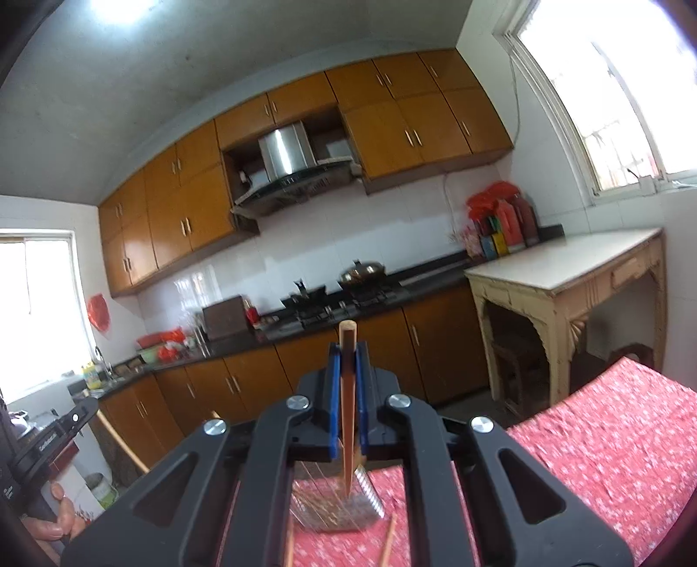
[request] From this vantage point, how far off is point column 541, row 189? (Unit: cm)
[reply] About 130.9 cm
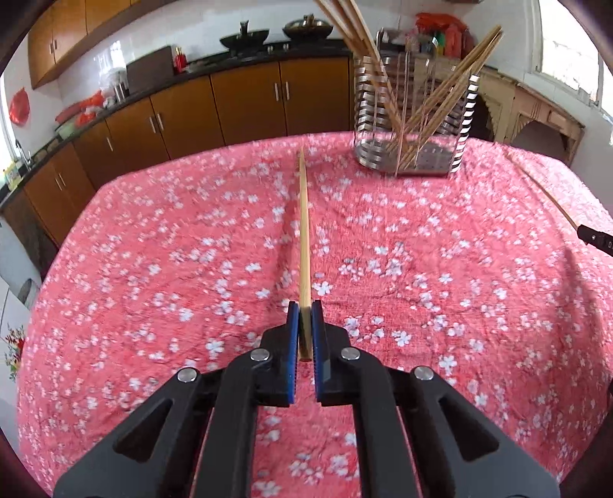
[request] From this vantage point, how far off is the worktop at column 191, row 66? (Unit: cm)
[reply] About 109.0 cm
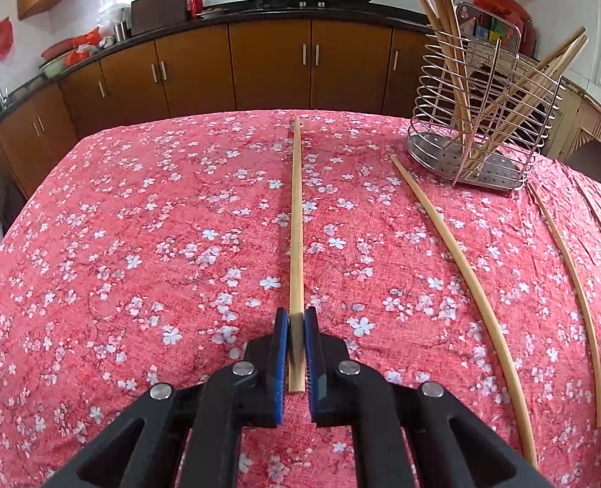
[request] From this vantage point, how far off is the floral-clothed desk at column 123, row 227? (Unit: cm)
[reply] About 16.3 cm
